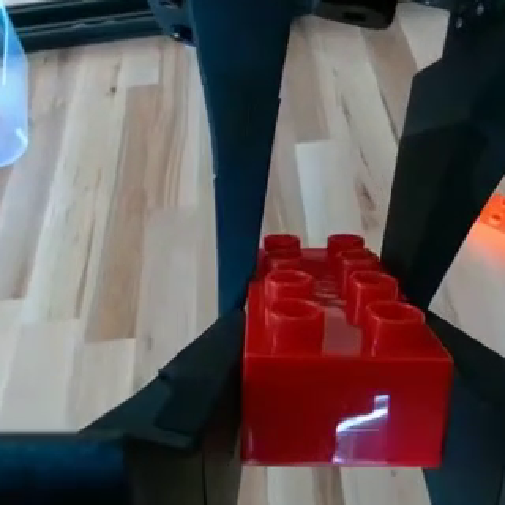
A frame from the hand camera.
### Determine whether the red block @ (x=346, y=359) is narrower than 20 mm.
No

